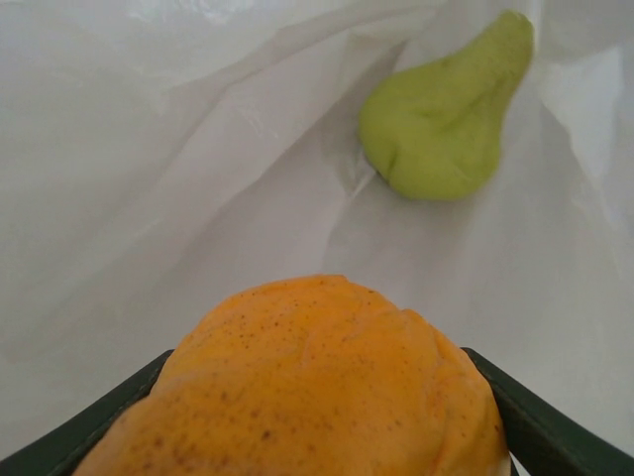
For this image, determine the depth of the green pear-shaped fruit at column 441, row 119. [centimeters] Leave out the unit.
17
Say whether the speckled orange round fruit at column 317, row 388 is located less than 10 centimeters from the camera that shot this.
Yes.
If you measured straight from the speckled orange round fruit at column 317, row 388 to the surface at column 240, row 184 with a ruler, what would you get? [centimeters] Leave out the unit.
15
Estimate the distance that separates the surface at column 554, row 71 and the surface at column 444, row 99. [centimeters] Leave out the unit.
16
Along the viewing direction, how far away is the surface at column 384, row 375? [centimeters] Leave out the unit.
7
How much extra depth does the surface at column 240, row 184 have over the surface at column 236, row 385? [centimeters] Leave out the unit.
13
If I'm looking through this camera, how far away is the surface at column 444, row 99? [centimeters] Leave out the unit.
17
Depth of the surface at column 229, row 337 from the viewer? [centimeters] Leave out the unit.
8
